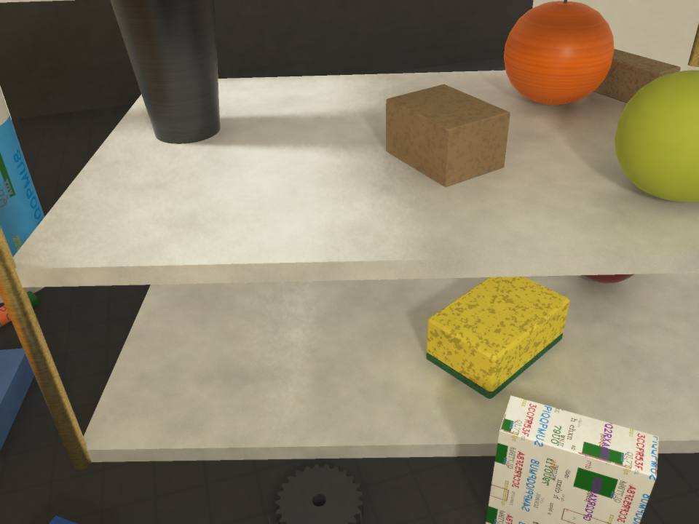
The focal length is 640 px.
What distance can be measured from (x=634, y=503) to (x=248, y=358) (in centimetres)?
28.4

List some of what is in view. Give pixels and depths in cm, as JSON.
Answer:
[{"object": "box", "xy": [446, 134], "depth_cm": 38.7}]

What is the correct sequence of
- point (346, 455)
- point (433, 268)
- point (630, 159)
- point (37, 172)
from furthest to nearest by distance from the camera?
point (37, 172) > point (346, 455) > point (630, 159) > point (433, 268)

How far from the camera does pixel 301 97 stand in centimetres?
54.8

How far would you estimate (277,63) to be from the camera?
103.5cm

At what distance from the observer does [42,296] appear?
59.3 centimetres

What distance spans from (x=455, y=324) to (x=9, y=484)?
1.044ft

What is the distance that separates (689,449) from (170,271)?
351 millimetres

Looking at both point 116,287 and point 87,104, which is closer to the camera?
point 116,287

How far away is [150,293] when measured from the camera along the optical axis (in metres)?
0.571

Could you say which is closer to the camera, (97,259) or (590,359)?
(97,259)

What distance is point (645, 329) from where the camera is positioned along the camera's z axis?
1.674ft

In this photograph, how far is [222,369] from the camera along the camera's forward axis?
1.600 feet

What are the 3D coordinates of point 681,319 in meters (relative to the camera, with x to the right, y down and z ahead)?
(0.268, 0.046, 0.519)

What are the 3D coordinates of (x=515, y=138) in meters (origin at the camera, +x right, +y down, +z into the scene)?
(0.120, -0.089, 0.465)

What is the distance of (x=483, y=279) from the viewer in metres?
0.573

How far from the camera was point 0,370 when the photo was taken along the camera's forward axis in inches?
18.68

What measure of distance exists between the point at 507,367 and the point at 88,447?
0.952ft
